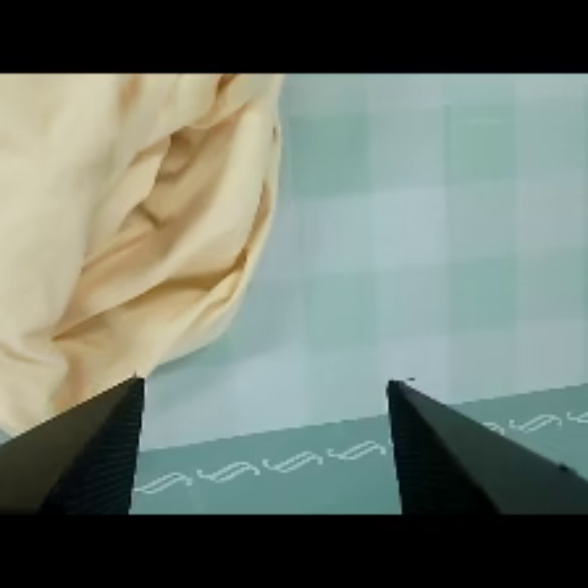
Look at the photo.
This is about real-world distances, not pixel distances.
The spot at pixel x=521, y=321 from the spot at pixel x=221, y=240, distance?

Roughly 6.9 in.

how far away is the spot at pixel x=437, y=276 from the camera in this shot

Around 12.7 in.

Which one is more in the foreground, the spot at pixel x=523, y=418 or the spot at pixel x=174, y=171?

The spot at pixel x=174, y=171 is in front.

From this vantage point, how far off is the spot at pixel x=410, y=156?

Approximately 12.2 in.

Quick check: how far is the spot at pixel x=174, y=171 from the spot at pixel x=523, y=418?

The distance is about 9.1 in.

What's the camera's distance to the spot at pixel x=221, y=240?

Depth: 10.1 in.

Between the spot at pixel x=316, y=397 and the spot at pixel x=410, y=156, what's the distance?

They're about 5.1 in apart.

What's the depth to the spot at pixel x=316, y=397?

It's about 12.7 in away.

